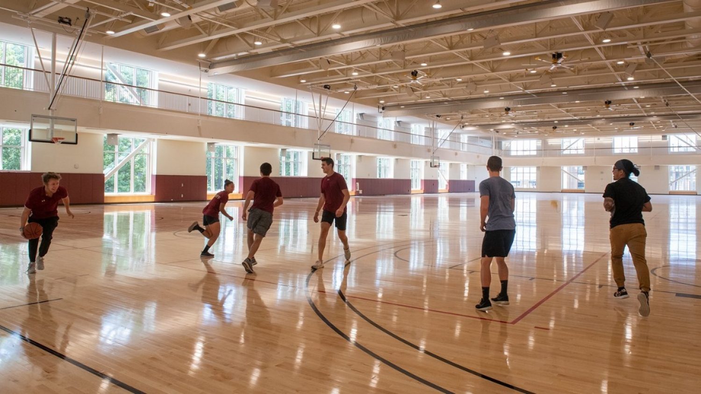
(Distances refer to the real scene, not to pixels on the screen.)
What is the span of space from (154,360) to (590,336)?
4.06m

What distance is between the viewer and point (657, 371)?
388 centimetres

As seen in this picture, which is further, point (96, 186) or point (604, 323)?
point (96, 186)

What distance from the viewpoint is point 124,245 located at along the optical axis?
10719 millimetres

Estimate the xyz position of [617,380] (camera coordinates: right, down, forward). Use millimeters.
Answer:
(2030, 1398, 3697)

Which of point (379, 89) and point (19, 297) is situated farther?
point (379, 89)

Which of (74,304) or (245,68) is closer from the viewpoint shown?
(74,304)

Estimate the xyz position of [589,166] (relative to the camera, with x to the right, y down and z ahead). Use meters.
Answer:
(28.73, -3.62, 58.47)

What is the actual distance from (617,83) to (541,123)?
16091 millimetres

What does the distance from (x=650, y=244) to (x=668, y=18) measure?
28.6 feet

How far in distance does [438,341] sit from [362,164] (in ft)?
132

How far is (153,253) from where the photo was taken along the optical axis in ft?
31.7

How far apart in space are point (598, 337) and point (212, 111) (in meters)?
29.8

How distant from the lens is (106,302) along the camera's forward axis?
19.0 ft

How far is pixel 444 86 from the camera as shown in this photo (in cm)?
3164

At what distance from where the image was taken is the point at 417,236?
526 inches

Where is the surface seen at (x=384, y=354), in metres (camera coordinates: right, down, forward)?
(0.29, 1.36, 4.22)

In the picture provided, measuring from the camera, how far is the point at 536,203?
1299 inches

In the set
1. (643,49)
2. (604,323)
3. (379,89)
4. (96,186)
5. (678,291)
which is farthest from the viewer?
(379,89)

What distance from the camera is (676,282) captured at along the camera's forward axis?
756 cm

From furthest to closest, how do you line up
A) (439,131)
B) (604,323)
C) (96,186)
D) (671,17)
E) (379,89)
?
(439,131) → (379,89) → (96,186) → (671,17) → (604,323)

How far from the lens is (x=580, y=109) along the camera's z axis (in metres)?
38.5

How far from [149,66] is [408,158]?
26634 millimetres
